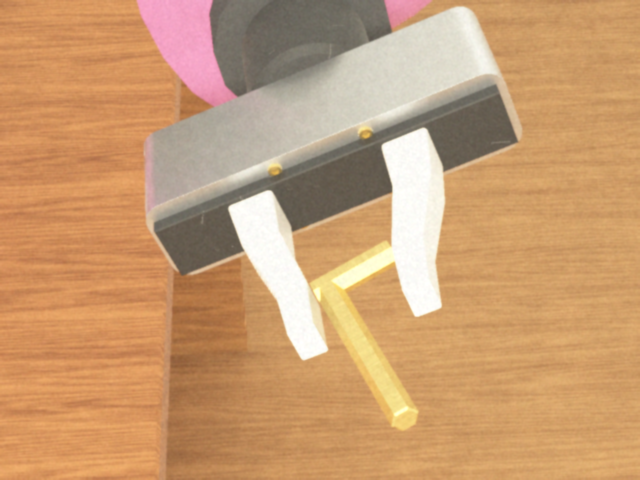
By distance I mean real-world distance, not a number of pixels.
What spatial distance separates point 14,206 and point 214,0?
264 millimetres

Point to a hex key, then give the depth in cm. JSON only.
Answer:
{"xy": [360, 335], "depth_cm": 40.4}

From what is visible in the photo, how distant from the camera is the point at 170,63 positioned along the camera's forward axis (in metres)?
0.619

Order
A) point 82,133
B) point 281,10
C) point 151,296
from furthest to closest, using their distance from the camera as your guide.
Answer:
point 82,133
point 151,296
point 281,10

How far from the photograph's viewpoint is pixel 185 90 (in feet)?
4.382

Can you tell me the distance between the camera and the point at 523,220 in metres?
1.770

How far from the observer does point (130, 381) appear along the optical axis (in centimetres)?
67.9

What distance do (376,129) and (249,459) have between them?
1.086 metres

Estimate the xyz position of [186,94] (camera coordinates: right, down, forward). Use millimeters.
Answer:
(-132, -144, 1339)

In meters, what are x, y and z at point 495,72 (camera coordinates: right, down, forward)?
(0.059, -0.057, 0.458)

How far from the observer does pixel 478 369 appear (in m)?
1.594

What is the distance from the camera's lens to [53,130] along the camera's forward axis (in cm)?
81.9

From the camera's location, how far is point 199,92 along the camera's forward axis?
0.613 meters

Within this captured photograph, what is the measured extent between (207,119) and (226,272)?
1025mm

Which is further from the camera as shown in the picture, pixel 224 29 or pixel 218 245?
pixel 224 29

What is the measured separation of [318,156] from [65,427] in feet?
0.850

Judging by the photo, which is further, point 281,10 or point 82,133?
point 82,133

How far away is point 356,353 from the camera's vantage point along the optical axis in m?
0.400
